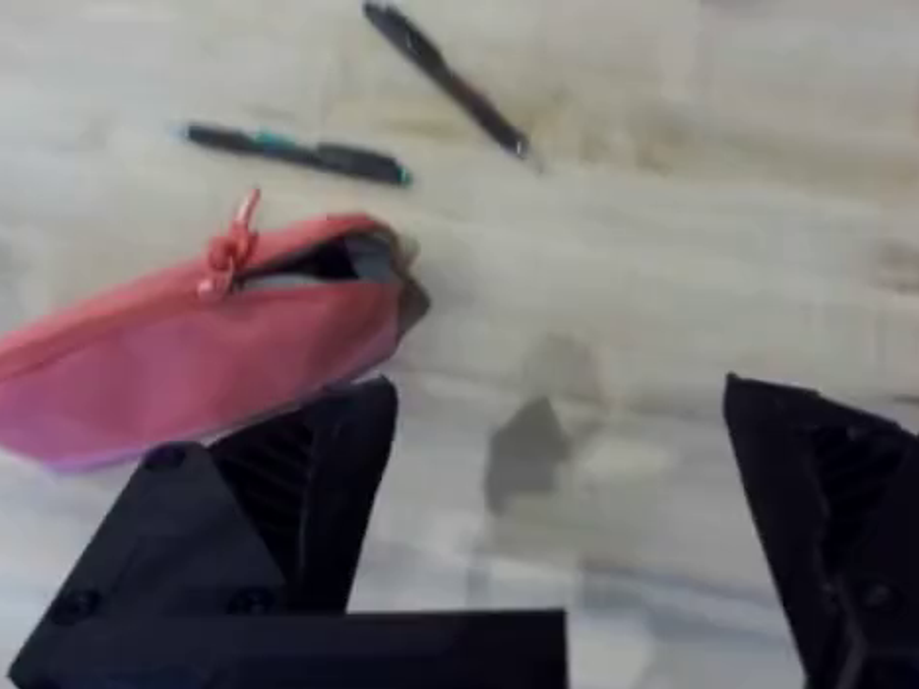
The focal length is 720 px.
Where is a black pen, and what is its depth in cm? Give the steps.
Pixel: (325, 156)
Endpoints: (186, 128), (407, 172)
Size in pixels = sqrt((407 - 186)^2 + (172 - 128)^2) = 225 px
Actual size ≈ 13.3 cm
Depth = focal length * actual size / size in pixels = 720 * 13.3 / 225 = 42.6 cm
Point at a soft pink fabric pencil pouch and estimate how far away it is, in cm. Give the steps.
Pixel: (207, 343)
Endpoints: (9, 449), (393, 234)
Size in pixels = sqrt((393 - 9)^2 + (449 - 234)^2) = 440 px
Actual size ≈ 21.6 cm
Depth = focal length * actual size / size in pixels = 720 * 21.6 / 440 = 35.3 cm
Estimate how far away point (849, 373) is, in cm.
38.7
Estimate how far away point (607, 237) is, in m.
0.40
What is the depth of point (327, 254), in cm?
33.9
